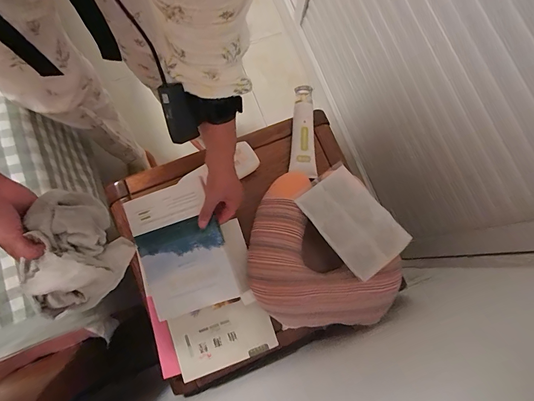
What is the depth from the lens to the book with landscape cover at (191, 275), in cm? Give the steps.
Opposite edges: (144, 279), (246, 247)
Physical size across the view ≈ 17.7 cm
Size in the image = √((246 − 144)² + (279 − 247)²) = 107 px
Focal length ≈ 330 px
Depth = focal length × physical size / size in the image = 330 × 17.7 / 107 = 54.6 cm
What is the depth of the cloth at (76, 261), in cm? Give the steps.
Opposite edges: (54, 189), (54, 318)
Physical size across the view ≈ 16.5 cm
Size in the image = 318 − 189 = 129 px
Depth = focal length × physical size / size in the image = 330 × 16.5 / 129 = 42.2 cm
